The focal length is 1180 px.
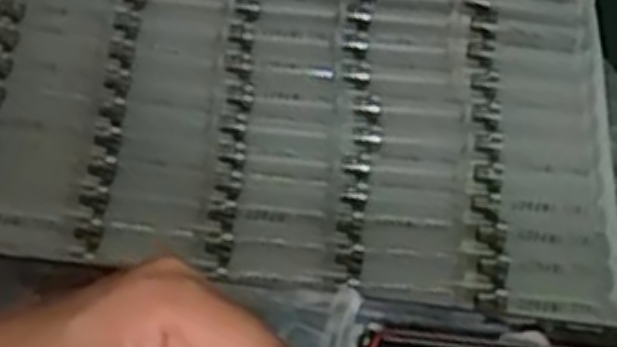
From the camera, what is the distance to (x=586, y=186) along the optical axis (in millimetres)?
835

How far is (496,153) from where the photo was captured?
33.47 inches

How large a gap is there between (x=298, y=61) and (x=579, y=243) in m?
0.25

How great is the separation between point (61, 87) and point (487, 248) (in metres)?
0.32

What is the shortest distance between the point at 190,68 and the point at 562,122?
10.88 inches

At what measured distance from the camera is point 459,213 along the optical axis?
0.81 metres

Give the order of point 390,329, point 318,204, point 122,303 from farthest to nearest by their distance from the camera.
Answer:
point 318,204
point 390,329
point 122,303

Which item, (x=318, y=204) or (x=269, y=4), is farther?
(x=269, y=4)

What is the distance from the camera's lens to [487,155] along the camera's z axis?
2.789 ft

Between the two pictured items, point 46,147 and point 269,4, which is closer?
point 46,147

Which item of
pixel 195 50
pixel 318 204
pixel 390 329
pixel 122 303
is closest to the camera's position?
pixel 122 303

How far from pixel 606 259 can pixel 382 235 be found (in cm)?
15.1

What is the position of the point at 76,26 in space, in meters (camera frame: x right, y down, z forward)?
(-0.172, -0.108, 0.886)

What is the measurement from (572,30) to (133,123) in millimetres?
347

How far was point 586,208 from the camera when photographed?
0.82m

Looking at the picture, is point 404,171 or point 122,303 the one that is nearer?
point 122,303

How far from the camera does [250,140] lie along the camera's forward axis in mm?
837

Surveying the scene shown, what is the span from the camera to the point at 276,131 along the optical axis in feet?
2.77

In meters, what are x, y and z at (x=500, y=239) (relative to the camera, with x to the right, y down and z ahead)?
(0.129, 0.045, 0.794)

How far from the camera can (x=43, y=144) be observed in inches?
32.26

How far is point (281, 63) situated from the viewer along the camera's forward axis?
0.89 m

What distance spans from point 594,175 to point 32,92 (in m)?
0.40

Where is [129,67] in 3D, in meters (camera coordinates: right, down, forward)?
(-0.131, -0.077, 0.871)
